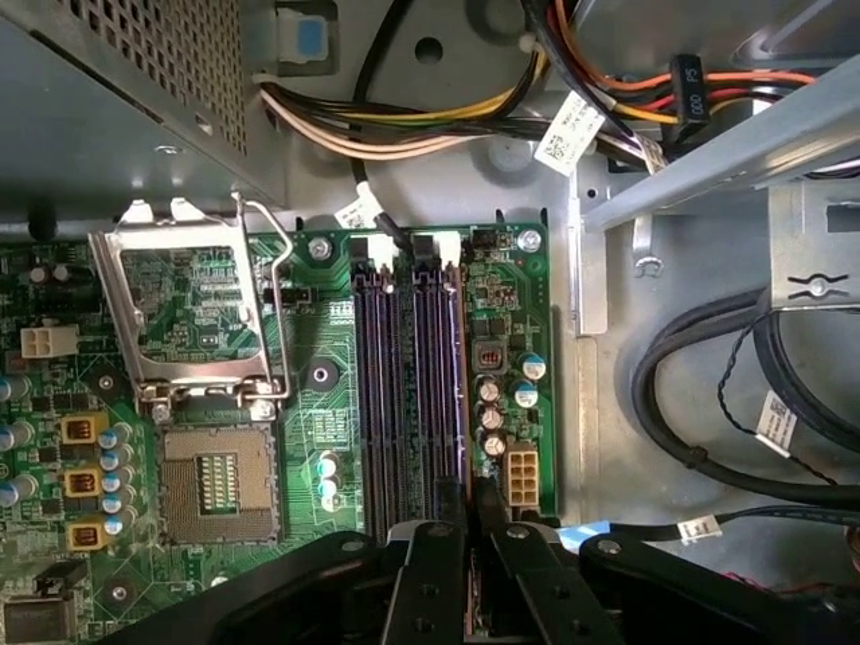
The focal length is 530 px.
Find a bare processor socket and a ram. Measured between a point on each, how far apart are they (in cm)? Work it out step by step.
Bare processor socket: at (217, 484), depth ≈ 18.4 cm
Ram: at (457, 403), depth ≈ 17.4 cm
Offset in the image plane ≈ 8.8 cm
Depth offset = 18.4 - 17.4 = 1.0 cm
Distance = √(offset in the image plane² + depth offset²) = √(8.8² + 1.0²) = 8.9 cm
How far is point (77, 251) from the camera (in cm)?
18.0
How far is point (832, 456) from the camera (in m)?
0.20
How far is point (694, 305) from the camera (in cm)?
19.7
